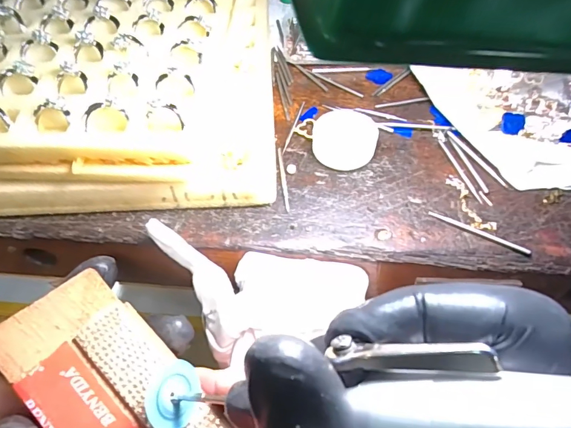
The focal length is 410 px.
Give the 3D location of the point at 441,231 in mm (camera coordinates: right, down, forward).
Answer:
(70, 8, 185)

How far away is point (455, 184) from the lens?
0.658ft

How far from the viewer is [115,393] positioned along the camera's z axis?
144 mm

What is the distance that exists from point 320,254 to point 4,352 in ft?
0.420

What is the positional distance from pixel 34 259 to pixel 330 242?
0.153m

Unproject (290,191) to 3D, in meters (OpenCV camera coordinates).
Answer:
(0.003, -0.011, 0.201)

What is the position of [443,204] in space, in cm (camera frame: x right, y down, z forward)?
(7.5, -0.5, 19.4)

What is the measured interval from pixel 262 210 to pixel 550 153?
14.6cm

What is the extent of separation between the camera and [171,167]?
18.2 centimetres

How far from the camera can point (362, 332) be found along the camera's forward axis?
9.8 centimetres

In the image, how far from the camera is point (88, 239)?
0.190m

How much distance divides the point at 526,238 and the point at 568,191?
3.8cm

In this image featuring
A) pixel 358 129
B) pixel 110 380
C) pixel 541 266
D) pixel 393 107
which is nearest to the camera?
pixel 110 380

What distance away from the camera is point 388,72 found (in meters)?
0.255

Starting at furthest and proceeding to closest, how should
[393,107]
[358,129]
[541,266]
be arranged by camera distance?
[393,107]
[358,129]
[541,266]

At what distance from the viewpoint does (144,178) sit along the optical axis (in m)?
0.183

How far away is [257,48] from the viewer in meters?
0.266

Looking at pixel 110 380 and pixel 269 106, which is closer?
pixel 110 380

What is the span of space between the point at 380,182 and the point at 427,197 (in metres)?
0.023

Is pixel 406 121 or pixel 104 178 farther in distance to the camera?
pixel 406 121

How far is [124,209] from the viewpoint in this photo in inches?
7.65

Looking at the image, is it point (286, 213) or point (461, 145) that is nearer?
point (286, 213)

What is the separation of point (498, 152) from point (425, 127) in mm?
39
